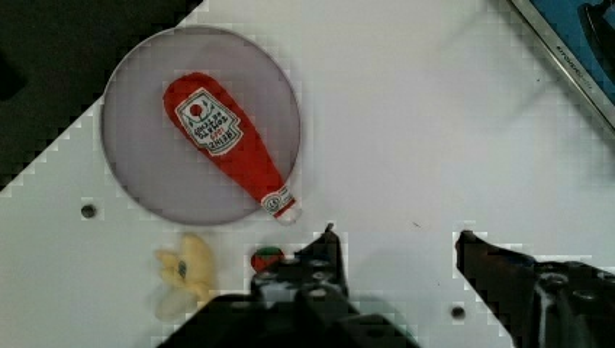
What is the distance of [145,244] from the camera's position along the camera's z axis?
0.563 meters

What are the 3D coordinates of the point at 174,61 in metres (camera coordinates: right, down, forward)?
(-0.168, -0.130, 0.540)

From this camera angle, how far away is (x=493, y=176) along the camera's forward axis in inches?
22.73

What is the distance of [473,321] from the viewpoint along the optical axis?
1.880 ft

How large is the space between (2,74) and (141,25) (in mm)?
408

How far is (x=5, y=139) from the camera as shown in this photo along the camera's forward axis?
125.0 centimetres

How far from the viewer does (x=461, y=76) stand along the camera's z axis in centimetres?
57.9

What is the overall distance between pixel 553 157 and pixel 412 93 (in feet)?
0.655

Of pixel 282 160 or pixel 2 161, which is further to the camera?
pixel 2 161

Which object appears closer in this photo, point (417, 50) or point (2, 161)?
point (417, 50)

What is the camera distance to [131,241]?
56.2cm

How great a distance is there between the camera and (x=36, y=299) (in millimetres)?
558

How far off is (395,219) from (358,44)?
22.9cm

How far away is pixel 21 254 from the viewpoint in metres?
0.555

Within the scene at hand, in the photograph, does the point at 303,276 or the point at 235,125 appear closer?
the point at 303,276

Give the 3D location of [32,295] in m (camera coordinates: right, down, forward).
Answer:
(-0.351, 0.157, 0.558)

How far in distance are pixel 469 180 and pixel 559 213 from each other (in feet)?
0.405
